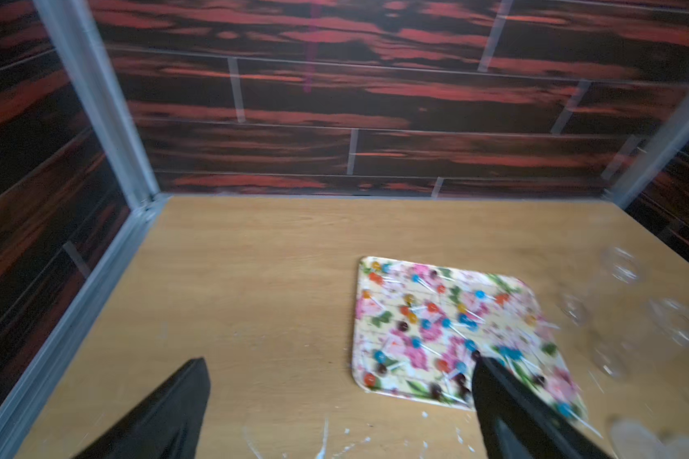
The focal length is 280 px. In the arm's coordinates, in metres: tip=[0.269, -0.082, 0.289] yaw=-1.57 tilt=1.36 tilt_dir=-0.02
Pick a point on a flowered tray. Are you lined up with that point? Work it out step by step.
Flowered tray: pixel (435, 316)
Where the gripper would land, going straight down: below the image
Offset right in the image ~ 0.183 m
Offset up in the image ~ 0.204 m
Image right, in the arm's axes = (cos(yaw), sin(yaw)) = (cos(-1.57), sin(-1.57)) = (0.001, -1.000)
Image up, in the arm's axes = (-sin(yaw), cos(yaw)) = (1.000, 0.001)
Move = offset right * image right + offset up * image up = 0.183 * (0.001, -1.000) + 0.204 * (1.000, 0.001) = (0.204, -0.183) m
Goal = tip + move = (0.269, -0.082) + (0.204, -0.183) = (0.473, -0.265) m
Distance to move = sqrt(0.204**2 + (-0.183)**2) = 0.274 m
Lined up (within 0.02 m)? 0.274 >= 0.02, so no
